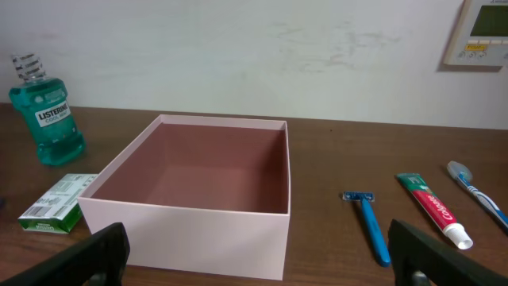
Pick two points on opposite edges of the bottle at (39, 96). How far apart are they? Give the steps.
Physical span ~ 17.7 cm
Endpoints: (19, 55), (70, 160)
Span in the image = sqrt((70 - 19)**2 + (160 - 55)**2) = 117 px
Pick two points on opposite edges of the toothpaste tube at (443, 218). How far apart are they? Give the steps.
Physical span ~ 13.8 cm
Endpoints: (405, 173), (469, 248)
Span in the image = sqrt((469 - 405)**2 + (248 - 173)**2) = 99 px
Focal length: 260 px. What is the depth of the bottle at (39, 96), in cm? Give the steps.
Depth = focal length * physical span / span in the image = 260 * 17.7 / 117 = 39.3 cm
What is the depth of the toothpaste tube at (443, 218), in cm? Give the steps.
Depth = focal length * physical span / span in the image = 260 * 13.8 / 99 = 36.2 cm
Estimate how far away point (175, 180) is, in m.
0.402
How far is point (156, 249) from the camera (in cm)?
25.0
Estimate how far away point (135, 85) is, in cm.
63.2
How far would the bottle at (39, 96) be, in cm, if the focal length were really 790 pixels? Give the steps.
Depth = focal length * physical span / span in the image = 790 * 17.7 / 117 = 119.5 cm
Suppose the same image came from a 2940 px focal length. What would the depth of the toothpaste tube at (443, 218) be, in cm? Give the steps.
Depth = focal length * physical span / span in the image = 2940 * 13.8 / 99 = 409.8 cm
